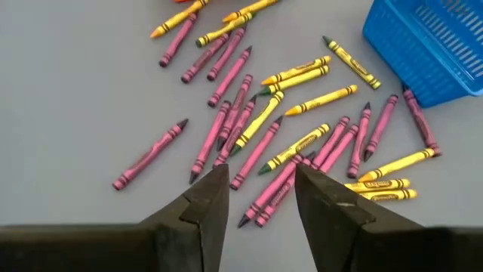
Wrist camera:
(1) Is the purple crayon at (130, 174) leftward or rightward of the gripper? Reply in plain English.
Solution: Compared with the jaws, the purple crayon at (130, 174) is off to the left.
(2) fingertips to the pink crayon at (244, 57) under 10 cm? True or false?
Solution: False.
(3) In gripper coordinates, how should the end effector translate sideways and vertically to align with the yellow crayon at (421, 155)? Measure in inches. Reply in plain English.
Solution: Aligning the claw with the yellow crayon at (421, 155) in the tool frame takes 7.0 in right and 2.1 in down.
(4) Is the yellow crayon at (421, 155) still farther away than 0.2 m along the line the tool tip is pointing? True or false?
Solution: False.
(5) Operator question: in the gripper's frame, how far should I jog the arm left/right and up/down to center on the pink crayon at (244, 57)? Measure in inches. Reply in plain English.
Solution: Aligning the claw with the pink crayon at (244, 57) in the gripper frame takes 0.2 in left and 1.6 in up.
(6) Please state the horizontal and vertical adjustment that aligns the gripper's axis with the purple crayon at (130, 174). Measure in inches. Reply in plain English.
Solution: The in-plane displacement from the gripper axis to the purple crayon at (130, 174) amounts to 4.3 in left and 2.2 in down.
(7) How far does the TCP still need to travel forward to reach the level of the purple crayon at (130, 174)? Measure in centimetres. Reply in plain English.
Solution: The forward offset of the purple crayon at (130, 174) from the gripper's fingertips along the gripper's pointing direction is 10.0 cm.
